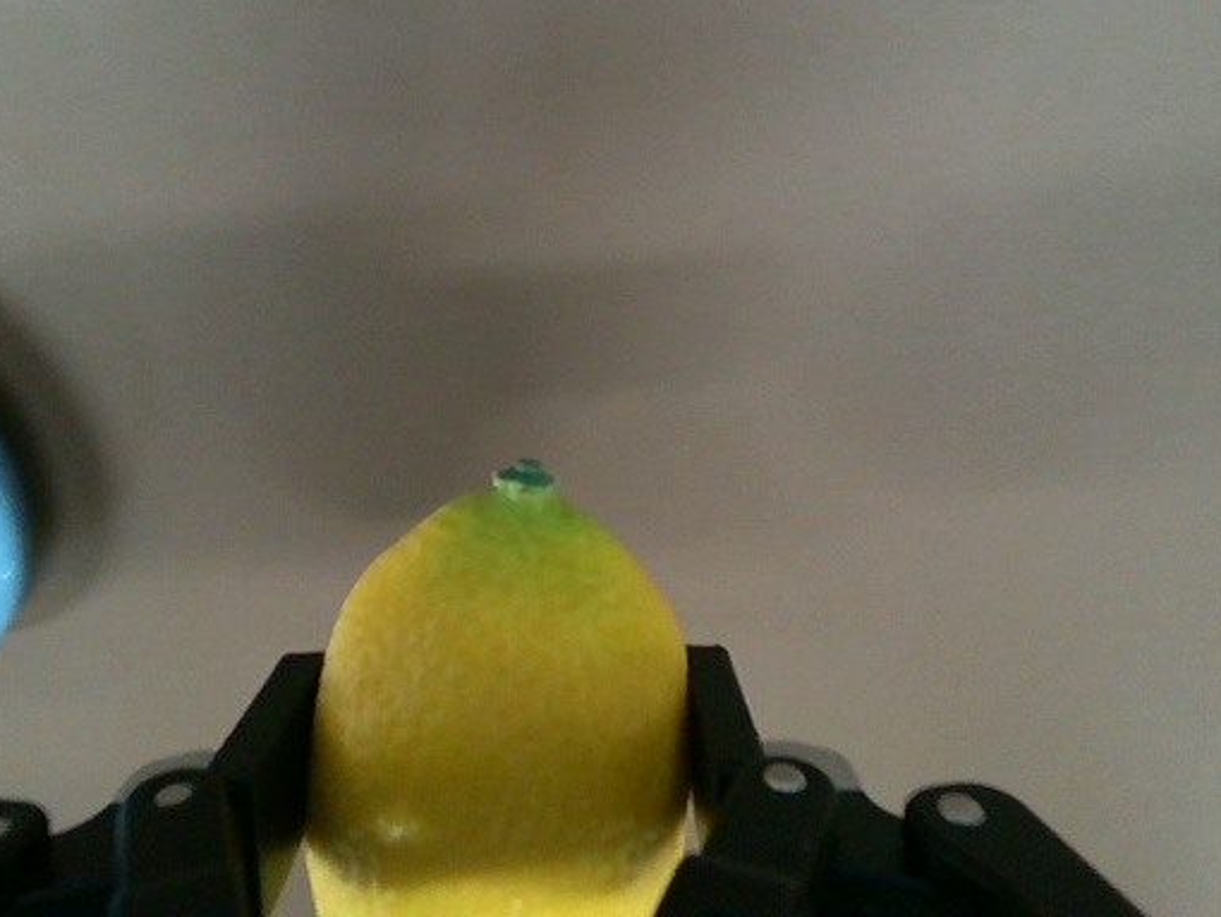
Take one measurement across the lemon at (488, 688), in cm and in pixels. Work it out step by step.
Physical size ≈ 5.3 cm
Endpoints: (322, 688), (685, 688)
Size in the image = 685 - 322 = 363 px
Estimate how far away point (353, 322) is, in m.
0.277
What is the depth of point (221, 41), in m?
0.240
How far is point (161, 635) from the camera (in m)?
0.360
